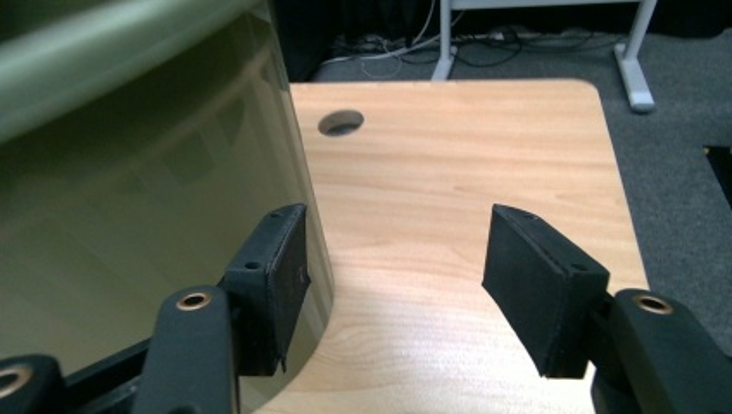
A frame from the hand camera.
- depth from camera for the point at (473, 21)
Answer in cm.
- Depth: 190.1 cm.
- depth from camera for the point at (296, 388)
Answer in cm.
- Depth: 21.8 cm.
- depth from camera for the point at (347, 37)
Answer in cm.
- Depth: 210.7 cm.
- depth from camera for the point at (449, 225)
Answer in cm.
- Depth: 28.1 cm.
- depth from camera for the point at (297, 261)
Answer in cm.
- Depth: 8.9 cm.
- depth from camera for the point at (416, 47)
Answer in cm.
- Depth: 191.2 cm.
